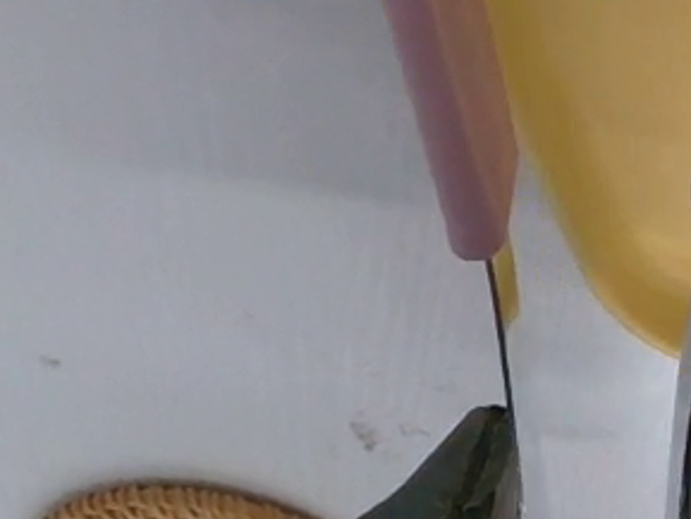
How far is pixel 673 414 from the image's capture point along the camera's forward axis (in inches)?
8.17

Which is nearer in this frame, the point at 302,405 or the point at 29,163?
the point at 29,163

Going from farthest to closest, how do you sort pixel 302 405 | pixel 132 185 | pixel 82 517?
pixel 82 517 → pixel 302 405 → pixel 132 185

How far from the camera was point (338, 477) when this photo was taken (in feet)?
0.802

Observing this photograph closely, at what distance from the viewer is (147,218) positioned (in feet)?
0.691

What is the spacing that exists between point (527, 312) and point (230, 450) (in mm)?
83

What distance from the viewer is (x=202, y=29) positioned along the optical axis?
18.2 centimetres

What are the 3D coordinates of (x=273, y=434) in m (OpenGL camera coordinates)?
(-0.015, -0.039, -0.240)

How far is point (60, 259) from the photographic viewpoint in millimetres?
223

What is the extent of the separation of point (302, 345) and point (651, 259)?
0.077m

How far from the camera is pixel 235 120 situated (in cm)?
19.2

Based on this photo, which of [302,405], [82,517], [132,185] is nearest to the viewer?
[132,185]

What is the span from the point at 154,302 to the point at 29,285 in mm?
25

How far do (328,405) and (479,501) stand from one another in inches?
5.08

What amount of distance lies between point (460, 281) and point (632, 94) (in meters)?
0.053

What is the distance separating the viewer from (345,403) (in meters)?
0.229

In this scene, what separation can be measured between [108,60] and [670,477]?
13.8cm

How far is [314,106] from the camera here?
0.186 meters

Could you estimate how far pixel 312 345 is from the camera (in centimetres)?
22.1

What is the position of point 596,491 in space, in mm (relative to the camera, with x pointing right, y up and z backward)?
(56, -52, -228)

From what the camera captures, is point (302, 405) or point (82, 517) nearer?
point (302, 405)

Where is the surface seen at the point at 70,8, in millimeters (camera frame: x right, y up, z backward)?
(-43, 41, -187)
